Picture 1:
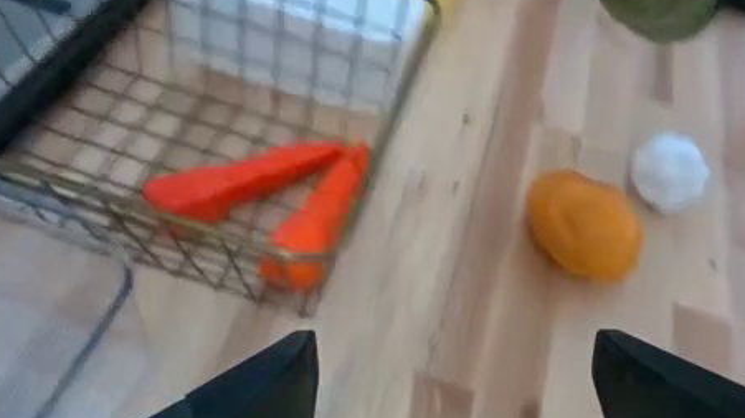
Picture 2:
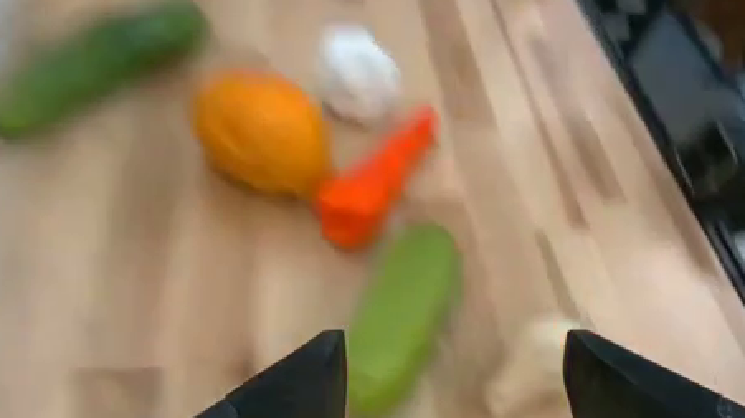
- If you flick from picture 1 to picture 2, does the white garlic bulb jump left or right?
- Left.
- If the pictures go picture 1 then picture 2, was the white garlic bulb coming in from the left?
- No.
